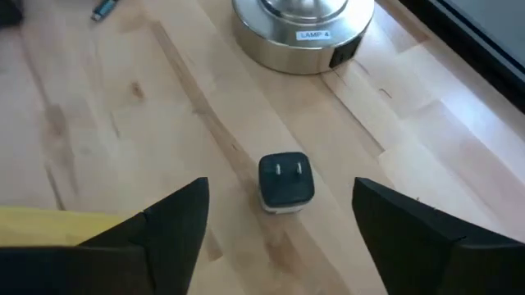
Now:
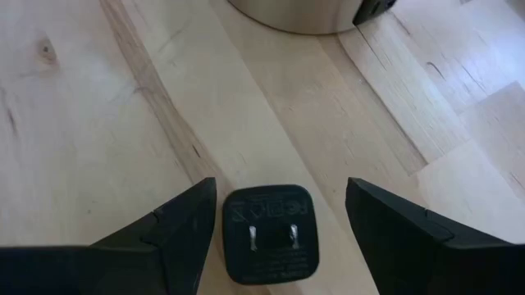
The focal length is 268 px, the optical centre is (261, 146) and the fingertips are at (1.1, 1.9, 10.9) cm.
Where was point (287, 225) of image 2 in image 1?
[296, 171]
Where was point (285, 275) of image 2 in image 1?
[296, 198]
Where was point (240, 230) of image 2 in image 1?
[269, 176]
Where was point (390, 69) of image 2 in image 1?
[356, 94]
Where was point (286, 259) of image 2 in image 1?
[296, 188]
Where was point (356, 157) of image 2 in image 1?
[338, 147]
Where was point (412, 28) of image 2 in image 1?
[368, 68]
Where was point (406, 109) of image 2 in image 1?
[368, 118]
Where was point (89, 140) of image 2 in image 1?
[165, 142]
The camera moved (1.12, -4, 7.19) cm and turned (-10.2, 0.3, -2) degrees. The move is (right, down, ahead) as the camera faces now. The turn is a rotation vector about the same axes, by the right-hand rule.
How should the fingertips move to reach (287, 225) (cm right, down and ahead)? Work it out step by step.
Same point in image 1: (296, 171)
Lens distortion: small
With the camera's turn undone = (296, 171) rotated by (10.2, -0.3, 2) degrees = (294, 124)
Shift in y = 124 − 225 = -101 px
Pixels from centre = 124 − 146 = -22 px
Depth = (focal length × move down − pixels from centre × move ahead) / shift = (268 × (-4) − (-22) × 7.19) / (-101) = (-1072 − (-158.18)) / (-101) = -913.82 / (-101) = 9.0 cm
Right of the camera = (x − centre x) × depth / focal length = (287 − 261) × 9.0 / 268 = 0.9 cm
Down from the camera = (y − centre y) × depth / focal length = (225 − 146) × 9.0 / 268 = 2.7 cm
From the fingertips = (right, down, depth) − fingertips = (0.9, 2.7, 9.0) − (1.1, 1.9, 10.9) = (-0.2, 0.8, -1.9) cm
Between the fingers? yes
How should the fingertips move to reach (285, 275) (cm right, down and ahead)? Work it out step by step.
Same point in image 1: (296, 198)
Lens distortion: small
With the camera's turn undone = (296, 198) rotated by (10.2, -0.3, 2) degrees = (293, 151)
Shift in y = 151 − 275 = -124 px
Pixels from centre = 151 − 146 = 5 px
Depth = (focal length × move down − pixels from centre × move ahead) / shift = (268 × (-4) − 5 × 7.19) / (-124) = (-1072 − 35.95) / (-124) = -1107.95 / (-124) = 8.9 cm
Right of the camera = (x − centre x) × depth / focal length = (285 − 261) × 8.9 / 268 = 0.8 cm
Down from the camera = (y − centre y) × depth / focal length = (275 − 146) × 8.9 / 268 = 4.3 cm
From the fingertips = (right, down, depth) − fingertips = (0.8, 4.3, 8.9) − (1.1, 1.9, 10.9) = (-0.3, 2.4, -2.0) cm
Between the fingers? maybe
